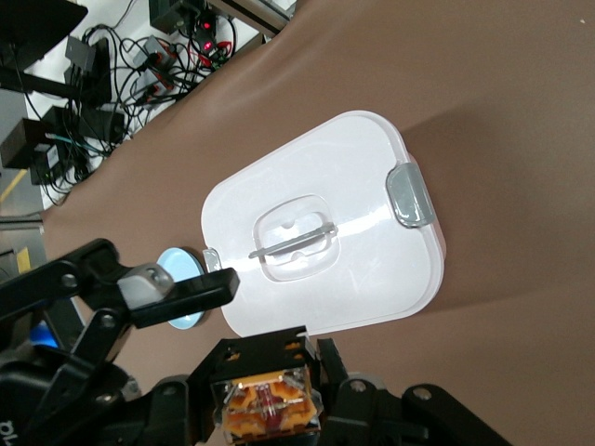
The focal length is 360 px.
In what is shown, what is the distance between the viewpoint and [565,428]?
0.426 m

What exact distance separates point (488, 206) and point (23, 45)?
1064 millimetres

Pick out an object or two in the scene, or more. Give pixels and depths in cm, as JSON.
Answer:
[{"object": "orange switch", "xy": [268, 408], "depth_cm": 11.3}, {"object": "blue plate", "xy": [177, 261], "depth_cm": 79.0}]

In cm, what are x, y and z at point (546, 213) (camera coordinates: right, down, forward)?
(29.6, -1.4, 42.8)

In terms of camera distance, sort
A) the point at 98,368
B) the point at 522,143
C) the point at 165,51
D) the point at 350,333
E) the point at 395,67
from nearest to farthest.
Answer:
the point at 98,368 < the point at 522,143 < the point at 395,67 < the point at 350,333 < the point at 165,51

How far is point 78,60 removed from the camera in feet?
3.224

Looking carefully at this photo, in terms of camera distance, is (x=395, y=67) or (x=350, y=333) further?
(x=350, y=333)

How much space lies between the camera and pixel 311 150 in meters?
0.433

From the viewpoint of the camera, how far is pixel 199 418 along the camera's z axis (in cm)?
9.3

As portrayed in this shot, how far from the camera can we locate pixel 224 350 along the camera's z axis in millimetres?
144

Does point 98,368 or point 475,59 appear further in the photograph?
point 475,59

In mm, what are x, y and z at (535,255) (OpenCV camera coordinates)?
(289, 39, 436)

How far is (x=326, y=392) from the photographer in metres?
0.123

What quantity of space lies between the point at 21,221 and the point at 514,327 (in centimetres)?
146.8

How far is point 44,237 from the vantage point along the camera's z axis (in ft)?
4.105

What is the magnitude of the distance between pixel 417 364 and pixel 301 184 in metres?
0.316

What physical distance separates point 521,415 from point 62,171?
4.201 feet

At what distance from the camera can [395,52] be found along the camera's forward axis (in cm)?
52.3
